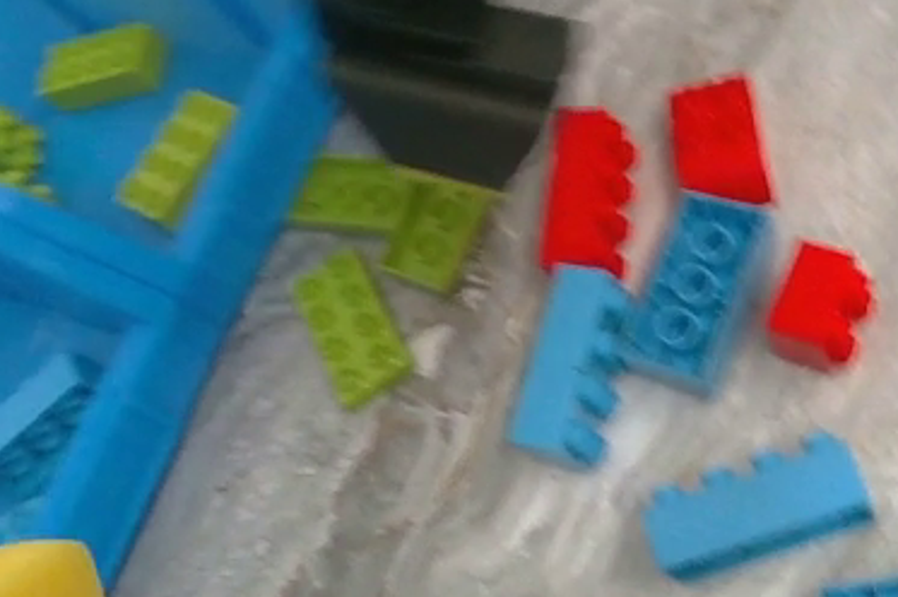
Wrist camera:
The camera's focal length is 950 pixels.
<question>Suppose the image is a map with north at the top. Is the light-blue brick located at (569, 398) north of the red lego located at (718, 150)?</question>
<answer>No.</answer>
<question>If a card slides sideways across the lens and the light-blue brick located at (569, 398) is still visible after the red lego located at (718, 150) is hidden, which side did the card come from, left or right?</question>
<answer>Right.</answer>
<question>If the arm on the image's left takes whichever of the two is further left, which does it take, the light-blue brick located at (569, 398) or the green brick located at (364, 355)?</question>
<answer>The green brick.</answer>
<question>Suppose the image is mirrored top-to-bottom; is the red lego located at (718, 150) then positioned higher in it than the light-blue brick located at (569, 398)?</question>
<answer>No.</answer>
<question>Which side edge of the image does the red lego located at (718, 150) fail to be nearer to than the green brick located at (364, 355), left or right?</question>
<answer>Left.</answer>
